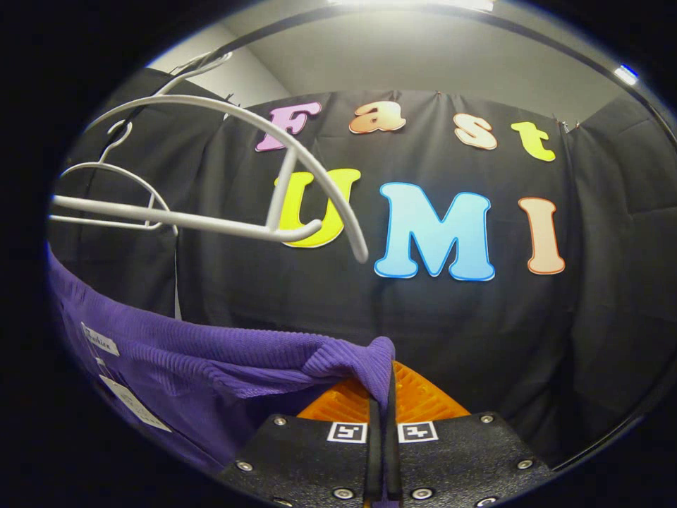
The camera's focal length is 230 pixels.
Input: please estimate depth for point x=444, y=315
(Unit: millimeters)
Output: 556 mm or so.
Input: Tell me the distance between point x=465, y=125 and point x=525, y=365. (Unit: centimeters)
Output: approx 103.7 cm
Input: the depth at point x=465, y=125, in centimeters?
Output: Approximately 65.6 cm.
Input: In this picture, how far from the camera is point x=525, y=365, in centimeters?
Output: Around 46.0 cm.
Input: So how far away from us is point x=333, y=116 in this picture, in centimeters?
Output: 83.0 cm.
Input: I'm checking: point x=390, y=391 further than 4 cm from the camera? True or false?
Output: true
